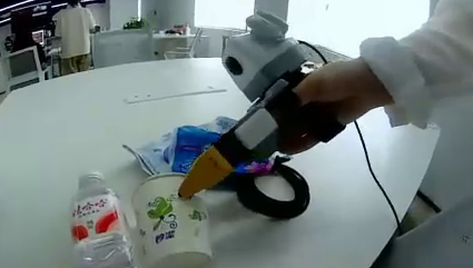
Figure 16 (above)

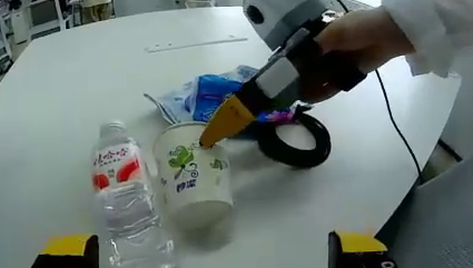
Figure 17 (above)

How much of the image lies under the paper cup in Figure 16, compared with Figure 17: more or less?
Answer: less
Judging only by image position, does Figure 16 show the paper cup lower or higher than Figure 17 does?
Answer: lower
